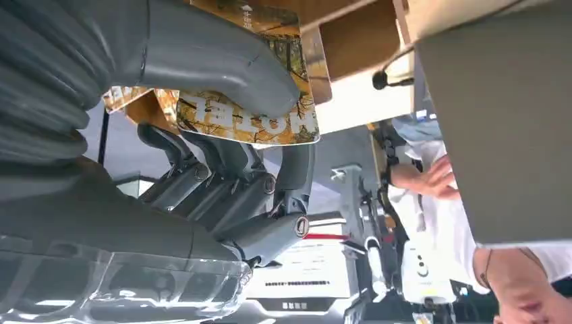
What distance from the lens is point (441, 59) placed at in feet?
1.04

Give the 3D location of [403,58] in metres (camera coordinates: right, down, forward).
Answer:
(0.152, -0.138, 0.378)

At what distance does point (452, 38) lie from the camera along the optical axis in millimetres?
329

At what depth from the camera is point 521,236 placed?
0.640ft

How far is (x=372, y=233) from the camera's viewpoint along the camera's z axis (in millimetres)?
2078

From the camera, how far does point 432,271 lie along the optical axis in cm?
177.2

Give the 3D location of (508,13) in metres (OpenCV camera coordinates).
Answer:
(0.244, -0.167, 0.318)

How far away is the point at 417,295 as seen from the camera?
1.79 metres

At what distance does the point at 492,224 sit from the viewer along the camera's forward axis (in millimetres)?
206

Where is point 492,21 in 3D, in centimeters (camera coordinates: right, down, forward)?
(22.9, -15.9, 32.1)

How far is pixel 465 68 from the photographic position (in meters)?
0.30

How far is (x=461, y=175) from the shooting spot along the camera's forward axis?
0.24 m
